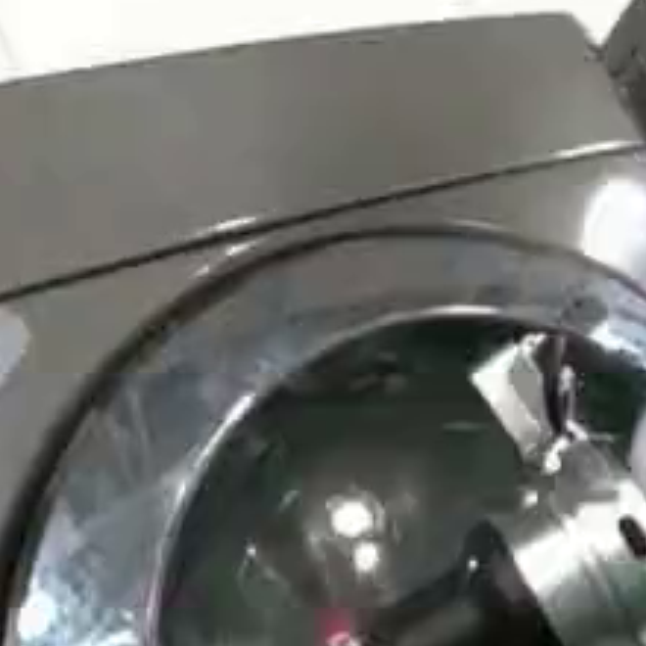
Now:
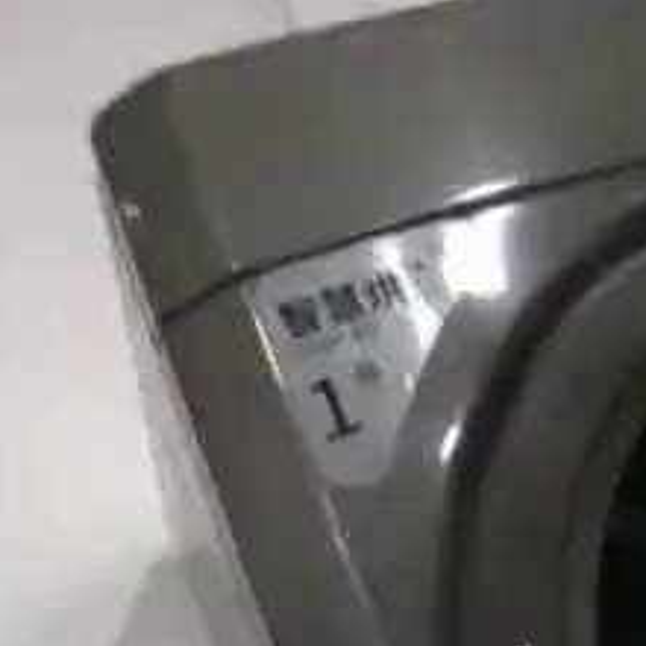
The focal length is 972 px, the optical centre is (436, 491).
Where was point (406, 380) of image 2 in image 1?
out of view
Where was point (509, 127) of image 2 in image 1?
[65, 211]
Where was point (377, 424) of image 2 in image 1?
out of view
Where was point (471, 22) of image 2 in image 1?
[34, 103]
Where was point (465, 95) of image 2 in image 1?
[20, 179]
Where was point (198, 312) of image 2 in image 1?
out of view
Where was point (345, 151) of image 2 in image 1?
out of view
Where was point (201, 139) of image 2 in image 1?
out of view
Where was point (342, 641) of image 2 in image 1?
out of view
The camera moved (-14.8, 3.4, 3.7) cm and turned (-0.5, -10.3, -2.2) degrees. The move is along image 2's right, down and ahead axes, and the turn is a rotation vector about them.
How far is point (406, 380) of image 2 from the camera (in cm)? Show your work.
In image 1: out of view, so can't triangulate
Estimated depth ≈ 50.1 cm
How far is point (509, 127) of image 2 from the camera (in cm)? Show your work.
In image 1: (65, 211)
Lens distortion: small
Without the rotation = (65, 211) rotated by (0.5, 10.3, 2.2) degrees = (264, 206)
Parallax in x = 264 - 509 = -245 px
Pixels from centre = 264 - 436 = -172 px
Depth = (focal length · move right - pixels from centre · move ahead) / parallax = (972 · (-14.8) - (-172) · 3.7) / (-245) = (-14385.6 - (-636.4)) / (-245) = -13749.2 / (-245) = 56.1 cm
